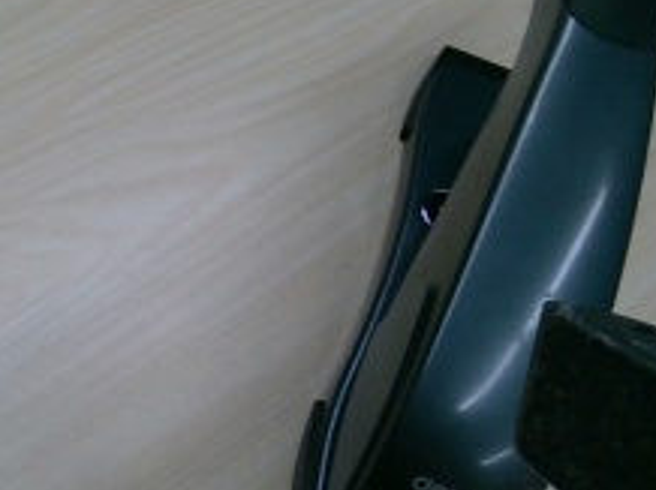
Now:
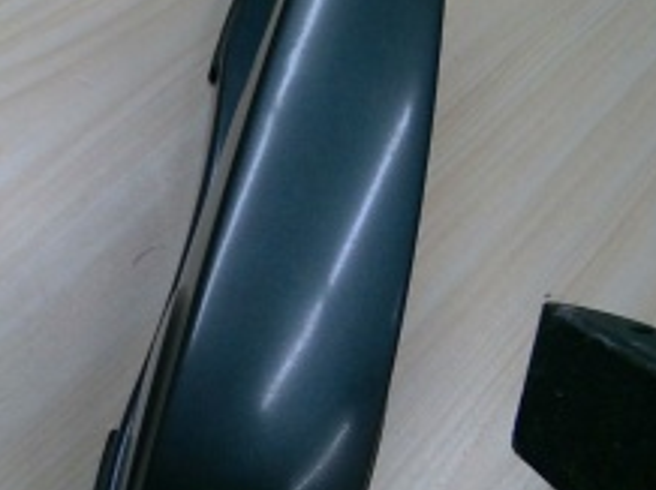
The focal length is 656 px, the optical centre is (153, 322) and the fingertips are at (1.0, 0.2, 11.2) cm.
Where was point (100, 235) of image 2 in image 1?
[309, 248]
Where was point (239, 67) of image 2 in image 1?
[436, 129]
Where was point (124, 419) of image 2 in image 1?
[335, 390]
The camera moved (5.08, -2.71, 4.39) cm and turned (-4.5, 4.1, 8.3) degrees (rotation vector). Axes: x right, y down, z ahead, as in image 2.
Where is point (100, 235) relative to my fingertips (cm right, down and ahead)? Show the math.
Match in image 1: (309, 248)
Lens distortion: small
Corrected for the turn = (309, 248) rotated by (4.5, -4.1, -8.3) degrees = (246, 178)
Shift in x = 246 − 100 = 146 px
Pixels from centre = 246 − 153 = 93 px
Depth = (focal length × move right − pixels from centre × move ahead) / shift = (656 × 5.08 − 93 × 4.39) / 146 = (3332.48 − 408.27) / 146 = 2924.21 / 146 = 20.0 cm
Right of the camera = (x − centre x) × depth / focal length = (100 − 153) × 20.0 / 656 = -1.6 cm
Down from the camera = (y − centre y) × depth / focal length = (235 − 322) × 20.0 / 656 = -2.7 cm
Offset = (right, down, depth) − fingertips = (-1.6, -2.7, 20.0) − (1.0, 0.2, 11.2) = (-2.6, -2.9, 8.8) cm
Would closing now pinch that exact spot? no
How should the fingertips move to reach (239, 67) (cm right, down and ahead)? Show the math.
Match in image 1: (436, 129)
Lens distortion: small
Corrected for the turn = (436, 129) rotated by (4.5, -4.1, -8.3) degrees = (355, 42)
Shift in x = 355 − 239 = 116 px
Pixels from centre = 355 − 153 = 202 px
Depth = (focal length × move right − pixels from centre × move ahead) / shift = (656 × 5.08 − 202 × 4.39) / 116 = (3332.48 − 886.78) / 116 = 2445.7 / 116 = 21.1 cm
Right of the camera = (x − centre x) × depth / focal length = (239 − 153) × 21.1 / 656 = 2.8 cm
Down from the camera = (y − centre y) × depth / focal length = (67 − 322) × 21.1 / 656 = -8.2 cm
Offset = (right, down, depth) − fingertips = (2.8, -8.2, 21.1) − (1.0, 0.2, 11.2) = (1.8, -8.4, 9.9) cm
Would closing now pinch that exact spot? no
